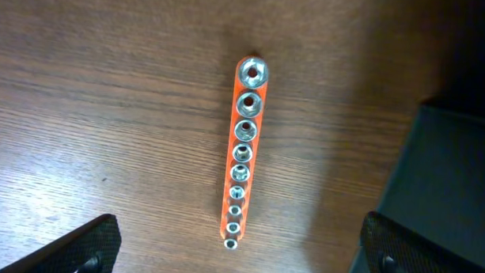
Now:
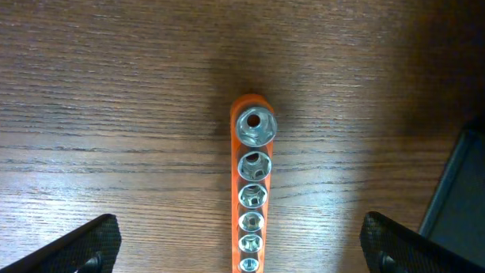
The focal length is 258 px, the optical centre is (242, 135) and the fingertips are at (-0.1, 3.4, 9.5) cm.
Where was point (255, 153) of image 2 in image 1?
[251, 96]
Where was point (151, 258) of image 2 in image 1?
[157, 188]
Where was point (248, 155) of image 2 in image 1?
[245, 96]
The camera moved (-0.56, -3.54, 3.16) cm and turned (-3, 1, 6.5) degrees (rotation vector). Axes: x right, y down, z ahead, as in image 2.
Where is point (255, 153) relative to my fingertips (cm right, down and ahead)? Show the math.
Same point in image 1: (251, 96)
Lens distortion: small
With the camera's turn undone = (251, 96) rotated by (3, -1, -6.5) degrees = (241, 82)
Shift in y = 82 - 153 = -71 px
Pixels from centre = 82 - 135 = -53 px
Depth = (focal length * move down - pixels from centre * move ahead) / shift = (258 * (-3.54) - (-53) * 3.16) / (-71) = (-913.32 - (-167.48)) / (-71) = -745.84 / (-71) = 10.5 cm
Right of the camera = (x - centre x) * depth / focal length = (255 - 242) * 10.5 / 258 = 0.5 cm
Down from the camera = (y - centre y) * depth / focal length = (153 - 135) * 10.5 / 258 = 0.7 cm
From the fingertips = (right, down, depth) - fingertips = (0.5, 0.7, 10.5) - (-0.1, 3.4, 9.5) = (0.6, -2.7, 1.0) cm
Is that point where the fingertips would close? no
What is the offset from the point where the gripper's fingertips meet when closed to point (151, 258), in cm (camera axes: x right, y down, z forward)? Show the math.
Same point in image 1: (157, 188)
Lens distortion: small
With the camera's turn undone = (157, 188) rotated by (3, -1, -6.5) degrees = (159, 184)
Shift in y = 184 - 258 = -74 px
Pixels from centre = 184 - 135 = 49 px
Depth = (focal length * move down - pixels from centre * move ahead) / shift = (258 * (-3.54) - 49 * 3.16) / (-74) = (-913.32 - 154.84) / (-74) = -1068.16 / (-74) = 14.4 cm
Right of the camera = (x - centre x) * depth / focal length = (151 - 242) * 14.4 / 258 = -5.1 cm
Down from the camera = (y - centre y) * depth / focal length = (258 - 135) * 14.4 / 258 = 6.9 cm
From the fingertips = (right, down, depth) - fingertips = (-5.1, 6.9, 14.4) - (-0.1, 3.4, 9.5) = (-5.0, 3.5, 4.9) cm
Is that point where the fingertips would close? no
